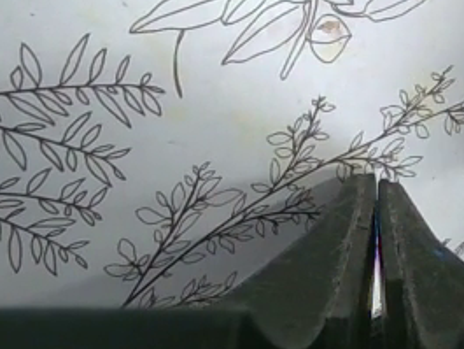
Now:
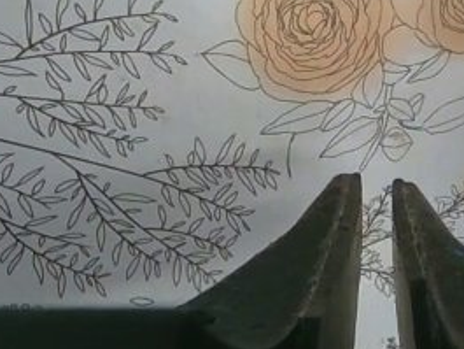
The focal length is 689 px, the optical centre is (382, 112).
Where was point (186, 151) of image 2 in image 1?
[7, 67]
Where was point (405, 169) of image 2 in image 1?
[341, 73]
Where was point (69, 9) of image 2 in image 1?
out of view
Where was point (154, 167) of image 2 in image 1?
out of view
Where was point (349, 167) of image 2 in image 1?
[265, 75]
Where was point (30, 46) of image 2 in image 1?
out of view
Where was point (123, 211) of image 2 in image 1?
out of view
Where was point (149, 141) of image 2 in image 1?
out of view
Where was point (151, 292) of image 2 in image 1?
out of view
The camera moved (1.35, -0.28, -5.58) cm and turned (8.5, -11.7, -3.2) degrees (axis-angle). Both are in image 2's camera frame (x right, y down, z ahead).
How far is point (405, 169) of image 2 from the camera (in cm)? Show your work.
In image 1: (341, 73)
Lens distortion: small
Corrected for the turn = (341, 73) rotated by (-8.5, 11.7, 3.2) degrees = (482, 178)
Shift in x = 482 - 405 = 77 px
Pixels from centre = 482 - 382 = 100 px
Depth = (focal length × move right - pixels from centre × move ahead) / shift = (689 × 1.35 - 100 × (-5.58)) / 77 = (930.15 - (-558)) / 77 = 1488.15 / 77 = 19.3 cm
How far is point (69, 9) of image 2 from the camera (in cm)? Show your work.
In image 1: out of view, so can't triangulate
Estimated depth ≈ 14.8 cm
